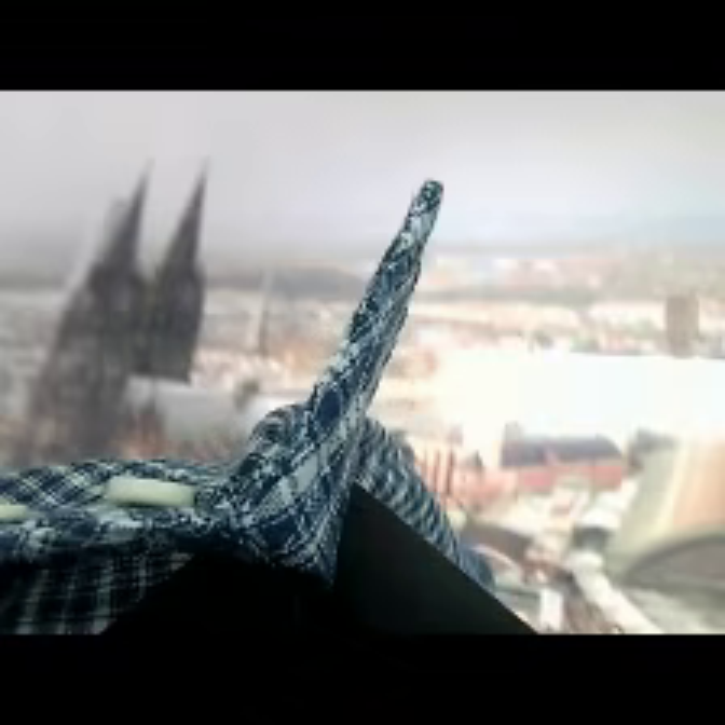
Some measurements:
Which of the surface at (406, 584) or the surface at (360, 522) is the shorter distance from the camera?
Answer: the surface at (406, 584)
In this photo, does the surface at (457, 584) lie less than 7 inches from the point the shot was taken from? (Y/N)
Answer: Y
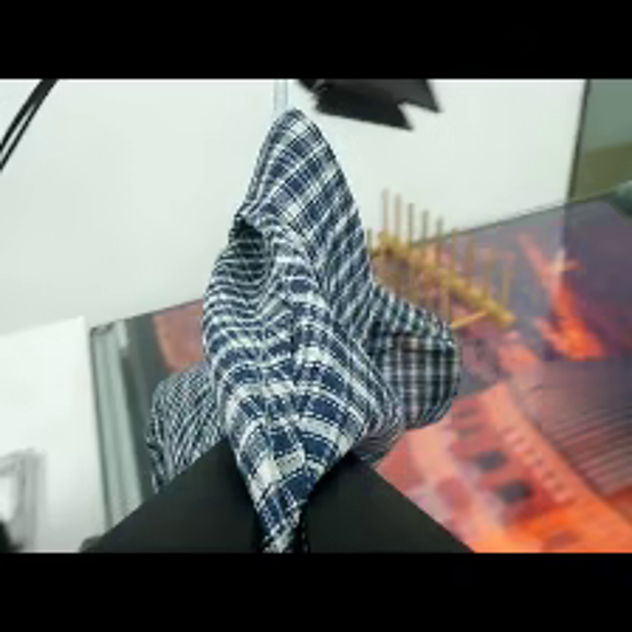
In this photo, does the surface at (139, 512) lie less than 8 inches from the point the shot was taken from? (Y/N)
Answer: Y
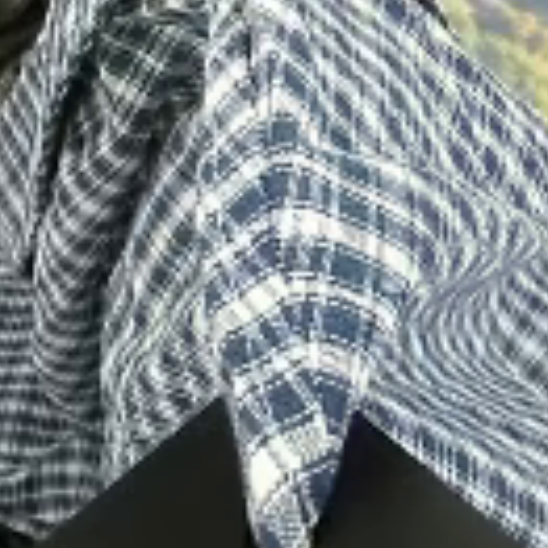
In this photo, does the surface at (340, 491) lie less than 2.8 inches from the point the shot was taken from? (Y/N)
Answer: N
